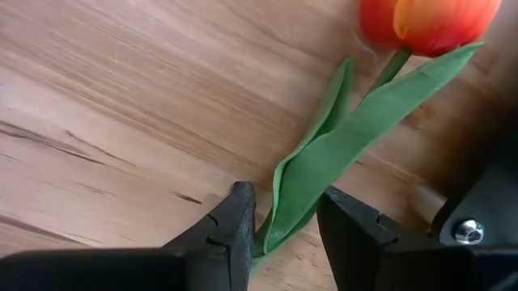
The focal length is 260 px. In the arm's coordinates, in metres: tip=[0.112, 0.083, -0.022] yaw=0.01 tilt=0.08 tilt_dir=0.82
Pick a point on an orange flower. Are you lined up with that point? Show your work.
Orange flower: at (433, 19)
Where the gripper would land: (289, 190)
Offset right in the image ≈ 0.034 m
Offset up in the image ≈ 0.063 m
Image right, in the arm's axes = (cos(yaw), sin(yaw)) = (cos(0.01), sin(0.01)) = (1.000, 0.010)
Image up, in the arm's axes = (-sin(yaw), cos(yaw)) = (-0.010, 1.000)
Move = offset right × image right + offset up × image up = 0.034 × (1.000, 0.010) + 0.063 × (-0.010, 1.000) = (0.033, 0.063) m
New position = tip + move = (0.112, 0.083) + (0.033, 0.063) = (0.145, 0.146) m
Length of the move = √(0.033² + 0.063²) = 0.071 m
Lined up (within 0.02 m)? 0.071 ≥ 0.02, so no
